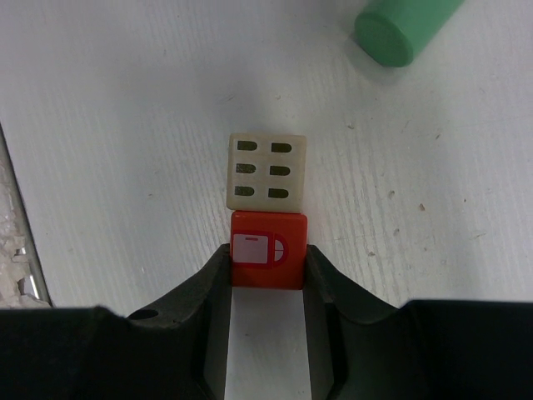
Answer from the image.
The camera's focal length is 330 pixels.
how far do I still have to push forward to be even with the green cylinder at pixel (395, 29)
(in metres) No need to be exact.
About 0.05 metres.
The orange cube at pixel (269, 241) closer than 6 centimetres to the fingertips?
yes
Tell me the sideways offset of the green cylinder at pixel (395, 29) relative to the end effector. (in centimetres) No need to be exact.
It's 5 centimetres right.
